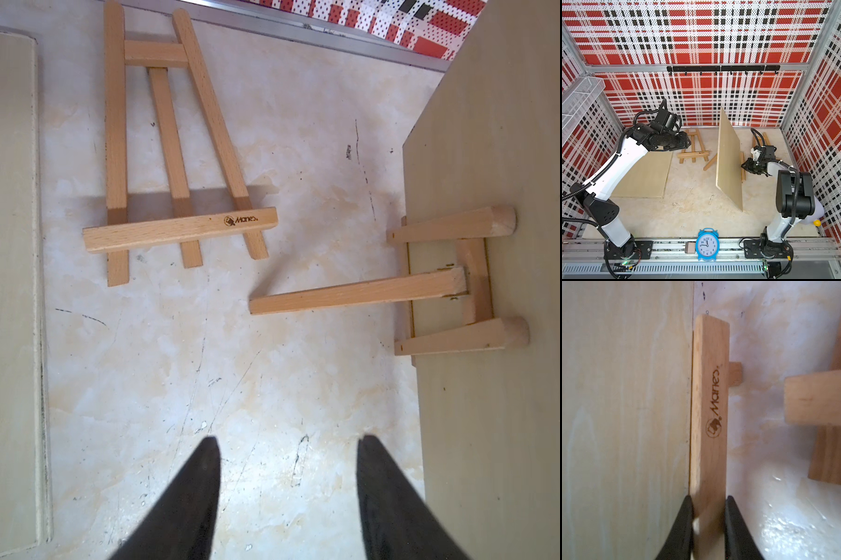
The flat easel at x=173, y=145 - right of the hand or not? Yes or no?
No.

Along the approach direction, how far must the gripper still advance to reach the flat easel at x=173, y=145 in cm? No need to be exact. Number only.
32

